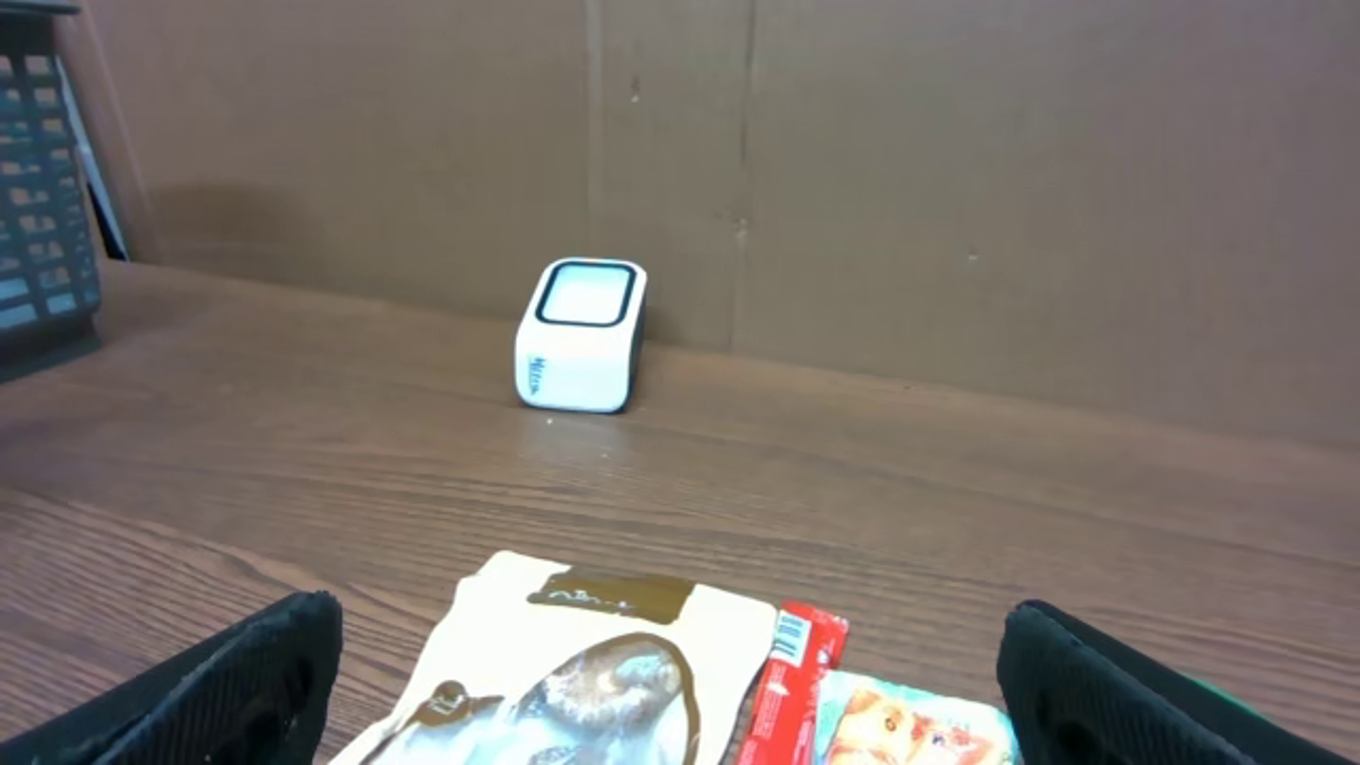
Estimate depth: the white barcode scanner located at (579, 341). That's 0.516 m.
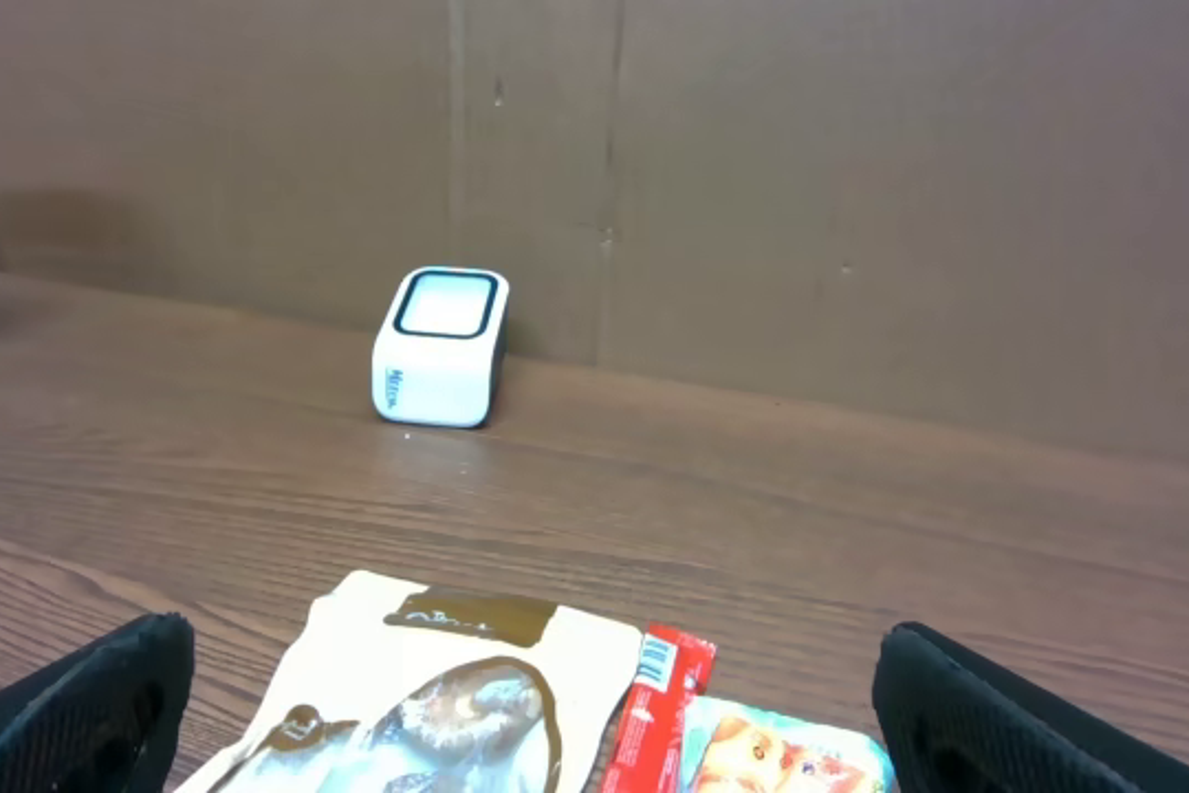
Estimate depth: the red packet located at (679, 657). That's 0.327 m.
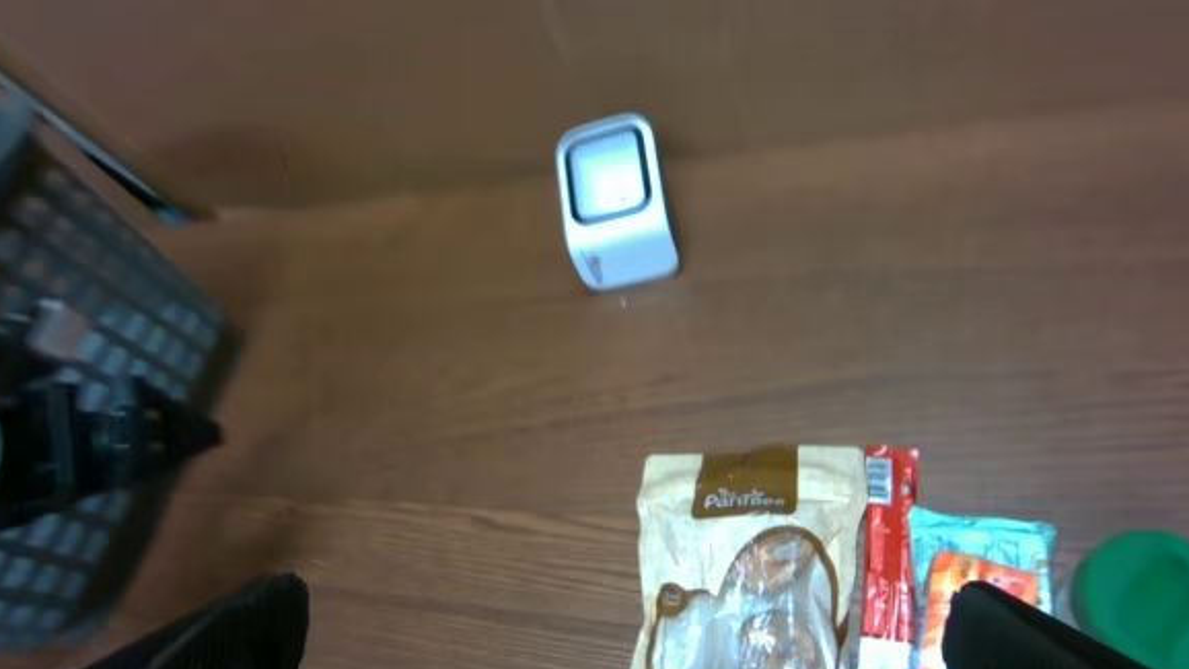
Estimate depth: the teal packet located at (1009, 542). That's 0.365 m.
